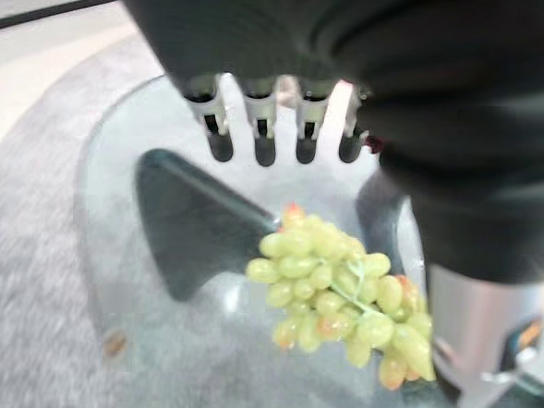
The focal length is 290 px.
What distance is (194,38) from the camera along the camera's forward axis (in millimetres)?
72

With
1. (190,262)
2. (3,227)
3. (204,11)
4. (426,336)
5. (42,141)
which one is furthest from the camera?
(42,141)

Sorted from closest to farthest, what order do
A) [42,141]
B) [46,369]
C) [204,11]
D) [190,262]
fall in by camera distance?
1. [204,11]
2. [190,262]
3. [46,369]
4. [42,141]

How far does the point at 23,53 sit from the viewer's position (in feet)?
3.489

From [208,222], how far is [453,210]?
293 millimetres

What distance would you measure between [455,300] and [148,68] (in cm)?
134.2

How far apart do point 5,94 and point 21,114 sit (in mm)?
112

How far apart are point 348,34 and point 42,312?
720 mm

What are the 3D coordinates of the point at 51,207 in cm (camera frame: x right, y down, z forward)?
(-51.8, 1.0, 71.3)

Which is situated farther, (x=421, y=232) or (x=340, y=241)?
(x=340, y=241)

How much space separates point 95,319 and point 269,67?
66.0 centimetres

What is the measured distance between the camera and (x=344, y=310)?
203 millimetres

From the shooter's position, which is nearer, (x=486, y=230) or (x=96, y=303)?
(x=486, y=230)

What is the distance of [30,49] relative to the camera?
108.6 centimetres

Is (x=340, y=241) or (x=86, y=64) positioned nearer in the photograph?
(x=340, y=241)

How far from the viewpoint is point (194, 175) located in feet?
1.130

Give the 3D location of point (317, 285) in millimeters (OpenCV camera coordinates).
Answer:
(33, 60, 205)

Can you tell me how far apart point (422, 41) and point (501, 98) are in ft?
0.049

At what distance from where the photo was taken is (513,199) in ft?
0.227

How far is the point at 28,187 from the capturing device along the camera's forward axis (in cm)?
73.1

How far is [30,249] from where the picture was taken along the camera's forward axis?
0.635 m

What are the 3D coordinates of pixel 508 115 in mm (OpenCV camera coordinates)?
(36, -13, 43)

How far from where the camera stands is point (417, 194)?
0.057 m
